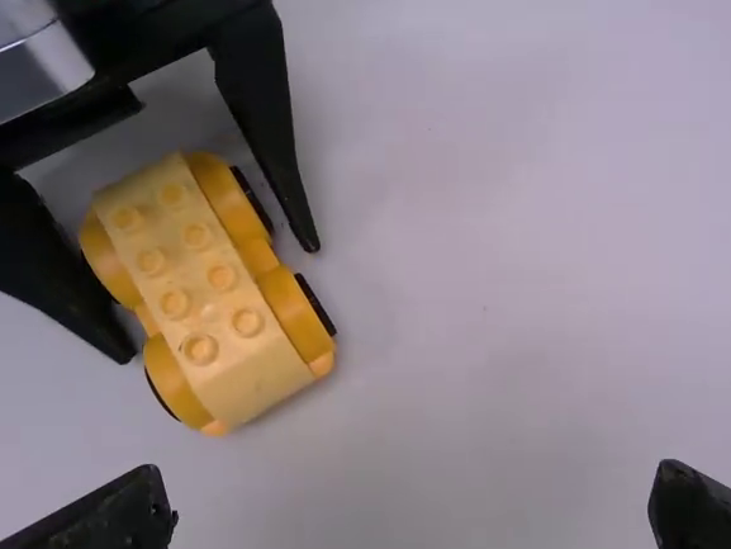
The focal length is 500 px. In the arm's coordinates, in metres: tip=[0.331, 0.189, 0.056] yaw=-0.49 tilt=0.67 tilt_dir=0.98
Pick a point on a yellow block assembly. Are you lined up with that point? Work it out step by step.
Yellow block assembly: at (175, 240)
Going straight down, the gripper lands at: (391, 456)
Gap right in the image ≈ -0.069 m
Gap up in the image ≈ 0.068 m
Image right, in the arm's axes = (cos(yaw), sin(yaw)) = (cos(-0.49), sin(-0.49)) = (0.882, -0.471)
Image up, in the arm's axes = (-sin(yaw), cos(yaw)) = (0.471, 0.882)
Move = gap right × image right + gap up × image up = -0.069 × (0.882, -0.471) + 0.068 × (0.471, 0.882) = (-0.029, 0.092) m
New position = tip + move = (0.331, 0.189) + (-0.029, 0.092) = (0.302, 0.281) m
Length of the move = √((-0.029)² + 0.092²) = 0.096 m
Lined up (within 0.02 m)? 0.096 ≥ 0.02, so no
